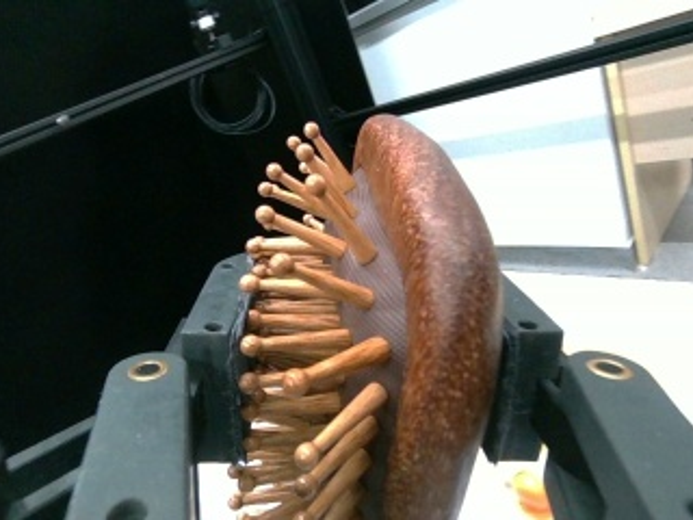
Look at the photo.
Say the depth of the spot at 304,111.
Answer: 1.494 meters
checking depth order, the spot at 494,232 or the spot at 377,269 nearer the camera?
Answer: the spot at 377,269
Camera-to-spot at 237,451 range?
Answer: 0.080 meters
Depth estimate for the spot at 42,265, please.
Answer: 1.116 meters
